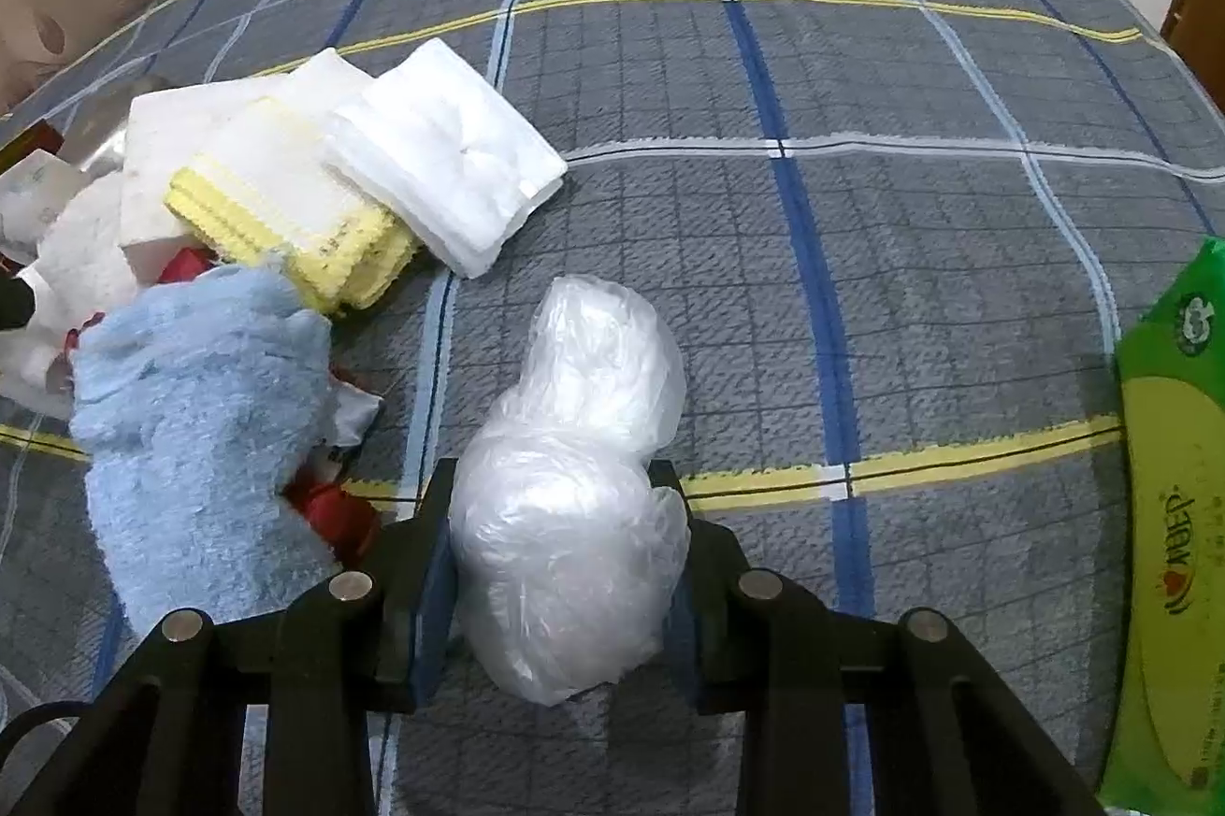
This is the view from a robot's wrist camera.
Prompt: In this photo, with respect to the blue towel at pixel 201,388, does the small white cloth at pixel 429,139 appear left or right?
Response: right

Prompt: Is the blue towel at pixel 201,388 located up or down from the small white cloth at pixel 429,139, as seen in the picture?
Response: down

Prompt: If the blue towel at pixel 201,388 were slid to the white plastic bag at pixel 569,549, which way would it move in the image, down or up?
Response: down

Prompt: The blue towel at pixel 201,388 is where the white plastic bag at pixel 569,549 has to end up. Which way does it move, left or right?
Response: left

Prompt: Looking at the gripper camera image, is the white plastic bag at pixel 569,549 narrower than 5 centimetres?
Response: Yep.

